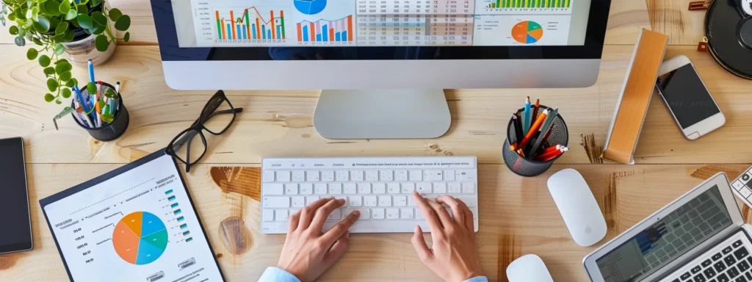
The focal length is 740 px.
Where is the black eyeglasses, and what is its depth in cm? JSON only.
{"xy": [208, 123], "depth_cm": 103.5}
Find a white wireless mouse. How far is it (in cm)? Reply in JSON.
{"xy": [577, 207], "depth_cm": 97.3}
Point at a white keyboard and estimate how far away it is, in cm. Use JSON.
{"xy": [365, 189], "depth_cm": 98.3}
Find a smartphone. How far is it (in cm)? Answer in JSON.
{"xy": [688, 98], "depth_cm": 102.9}
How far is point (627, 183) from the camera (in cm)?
100.0
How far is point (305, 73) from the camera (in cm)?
92.8
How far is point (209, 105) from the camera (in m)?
1.029
